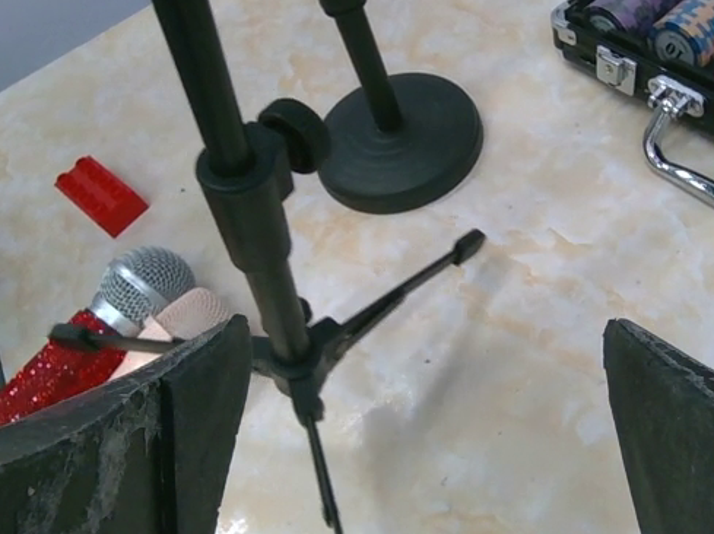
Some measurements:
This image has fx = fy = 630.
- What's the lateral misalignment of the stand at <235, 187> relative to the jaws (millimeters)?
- Roughly 45 millimetres to the left.
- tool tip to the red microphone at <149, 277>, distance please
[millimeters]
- approx 242 millimetres
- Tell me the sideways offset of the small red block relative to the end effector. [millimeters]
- From here, 236 millimetres to the left.
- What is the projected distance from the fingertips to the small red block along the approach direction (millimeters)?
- Approximately 228 millimetres.
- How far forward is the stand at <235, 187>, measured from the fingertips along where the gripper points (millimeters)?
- 27 millimetres forward.
